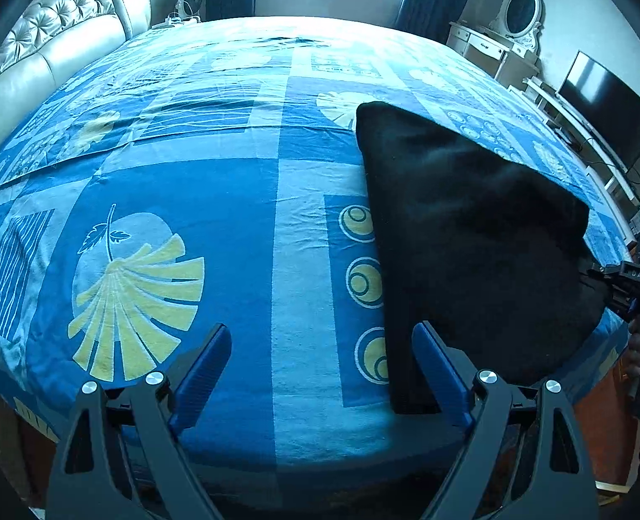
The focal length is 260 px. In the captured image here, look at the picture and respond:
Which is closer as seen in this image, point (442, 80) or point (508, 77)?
point (442, 80)

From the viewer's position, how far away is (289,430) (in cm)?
11.4

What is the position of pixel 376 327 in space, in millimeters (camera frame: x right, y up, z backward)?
(34, -41, -149)

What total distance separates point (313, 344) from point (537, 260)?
0.677ft

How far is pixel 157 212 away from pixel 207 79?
304 millimetres

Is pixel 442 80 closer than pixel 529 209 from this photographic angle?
No

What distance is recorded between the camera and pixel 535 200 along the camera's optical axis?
182mm

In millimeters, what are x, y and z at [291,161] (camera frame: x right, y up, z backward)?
(-25, 87, -216)

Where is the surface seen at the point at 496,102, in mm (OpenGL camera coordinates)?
(486, 433, -481)

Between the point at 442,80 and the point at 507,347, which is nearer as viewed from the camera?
the point at 507,347

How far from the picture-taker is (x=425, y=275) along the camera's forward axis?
0.511 feet

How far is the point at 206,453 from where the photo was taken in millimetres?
101

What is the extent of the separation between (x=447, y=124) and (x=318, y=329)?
1.157 feet

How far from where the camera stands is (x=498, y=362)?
0.133 m

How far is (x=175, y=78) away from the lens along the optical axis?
1.089ft

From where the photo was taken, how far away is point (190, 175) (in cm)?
19.7

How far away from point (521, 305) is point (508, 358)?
1.74 inches

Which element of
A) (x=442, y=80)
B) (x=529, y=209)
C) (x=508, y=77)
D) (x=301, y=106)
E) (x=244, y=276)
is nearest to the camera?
(x=244, y=276)

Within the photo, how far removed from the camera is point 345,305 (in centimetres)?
15.4

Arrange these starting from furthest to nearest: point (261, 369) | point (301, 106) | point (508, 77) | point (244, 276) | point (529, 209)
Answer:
point (508, 77), point (301, 106), point (529, 209), point (244, 276), point (261, 369)

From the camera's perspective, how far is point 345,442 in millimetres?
113

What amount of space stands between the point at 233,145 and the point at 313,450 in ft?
0.831

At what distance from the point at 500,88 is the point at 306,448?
1180 mm
